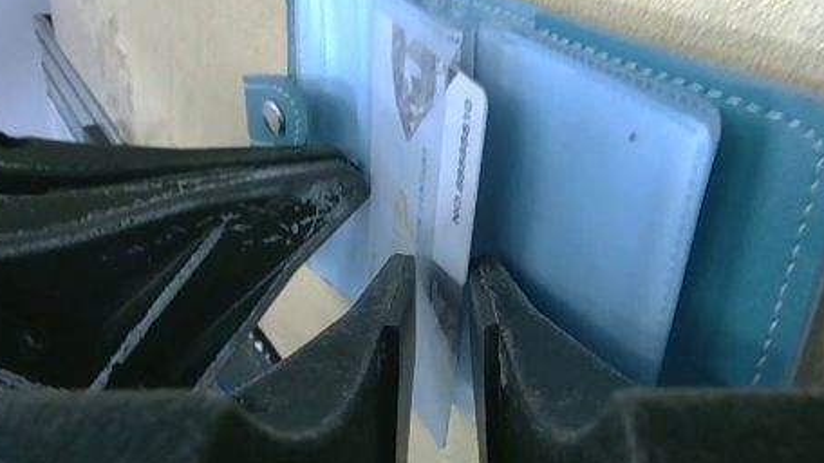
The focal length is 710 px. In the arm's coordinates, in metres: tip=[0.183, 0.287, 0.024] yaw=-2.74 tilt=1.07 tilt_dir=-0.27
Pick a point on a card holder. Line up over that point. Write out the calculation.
Card holder: pixel (685, 272)
Where the gripper would land: (442, 267)
Error right in the image ≈ 0.054 m
Error up in the image ≈ 0.017 m
Image right, in the arm's axes = (cos(yaw), sin(yaw)) = (cos(-2.74), sin(-2.74)) = (-0.920, -0.391)
Image up, in the arm's axes = (-sin(yaw), cos(yaw)) = (0.391, -0.920)
Move = error right × image right + error up × image up = 0.054 × (-0.920, -0.391) + 0.017 × (0.391, -0.920) = (-0.043, -0.037) m
Target = tip + move = (0.183, 0.287) + (-0.043, -0.037) = (0.140, 0.250) m
Length of the move = √((-0.043)² + (-0.037)²) = 0.057 m
Already lined up (within 0.02 m)? 0.057 ≥ 0.02, so no
